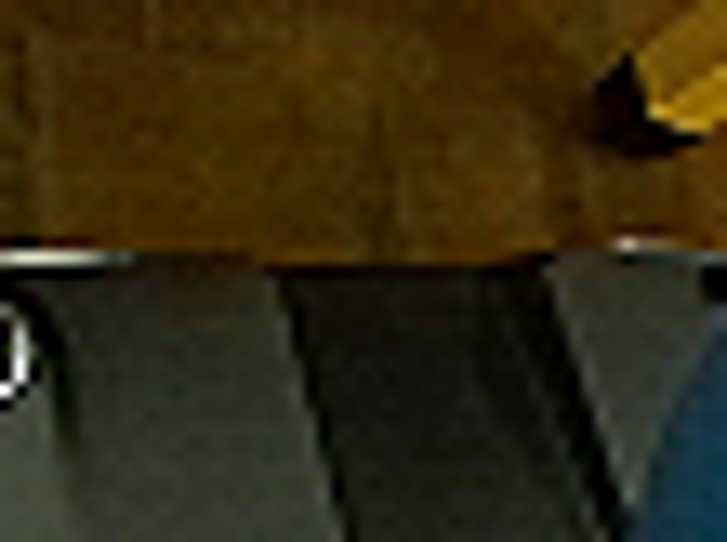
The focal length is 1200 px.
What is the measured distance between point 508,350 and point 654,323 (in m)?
0.146

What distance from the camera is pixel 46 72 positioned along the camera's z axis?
95.7cm

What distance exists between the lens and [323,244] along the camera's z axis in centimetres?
103.0

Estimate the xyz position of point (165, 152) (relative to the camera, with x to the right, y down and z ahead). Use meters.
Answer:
(-0.159, -0.096, 0.985)

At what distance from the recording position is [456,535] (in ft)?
2.032

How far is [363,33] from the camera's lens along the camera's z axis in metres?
1.130

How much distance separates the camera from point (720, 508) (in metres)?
0.133

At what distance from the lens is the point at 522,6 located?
1247mm

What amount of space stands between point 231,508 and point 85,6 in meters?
0.557

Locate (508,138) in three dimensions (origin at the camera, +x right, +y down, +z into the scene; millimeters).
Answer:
(144, -130, 1177)

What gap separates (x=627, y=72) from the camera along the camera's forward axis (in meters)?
1.254

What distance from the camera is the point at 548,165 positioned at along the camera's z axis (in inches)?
46.89

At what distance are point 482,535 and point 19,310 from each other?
0.853 ft

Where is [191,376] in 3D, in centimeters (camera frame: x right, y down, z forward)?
(-8.4, 5.2, 59.9)

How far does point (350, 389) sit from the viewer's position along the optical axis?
0.633 meters

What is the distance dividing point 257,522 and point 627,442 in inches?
10.01

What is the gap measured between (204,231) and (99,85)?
0.142 m

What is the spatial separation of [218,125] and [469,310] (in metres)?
0.401
